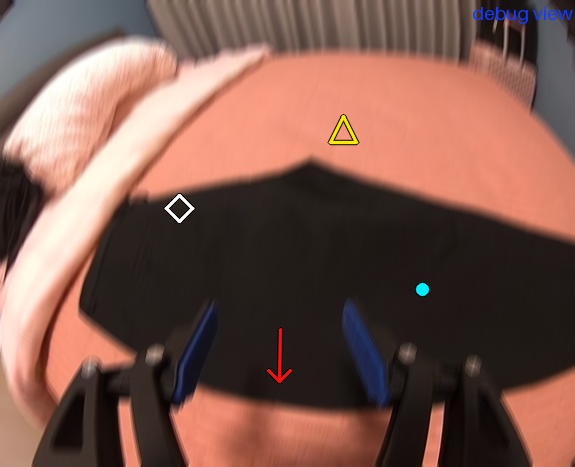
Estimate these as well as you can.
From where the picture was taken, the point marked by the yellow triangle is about 37.1 cm away.
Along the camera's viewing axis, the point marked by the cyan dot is 19.0 cm out.
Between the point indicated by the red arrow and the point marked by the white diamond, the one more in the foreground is the point indicated by the red arrow.
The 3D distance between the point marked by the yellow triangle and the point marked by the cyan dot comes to 29.0 cm.
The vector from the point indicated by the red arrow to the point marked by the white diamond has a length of 24.7 cm.
